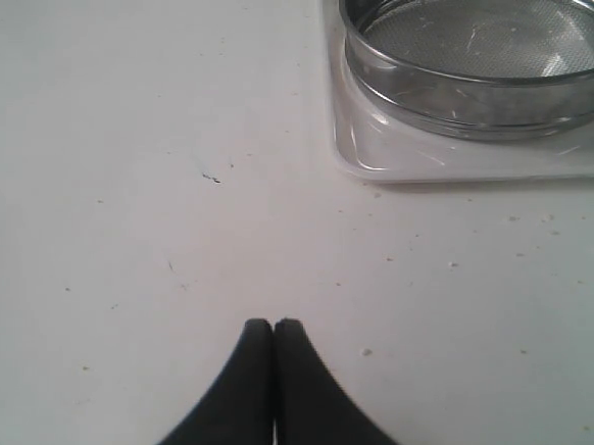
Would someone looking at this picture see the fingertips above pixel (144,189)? no
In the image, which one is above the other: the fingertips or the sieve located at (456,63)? the sieve located at (456,63)
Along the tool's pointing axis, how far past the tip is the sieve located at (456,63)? 29.6 centimetres
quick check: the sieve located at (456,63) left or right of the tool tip right
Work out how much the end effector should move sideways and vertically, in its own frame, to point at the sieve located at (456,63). 14.1 centimetres right, 5.0 centimetres up
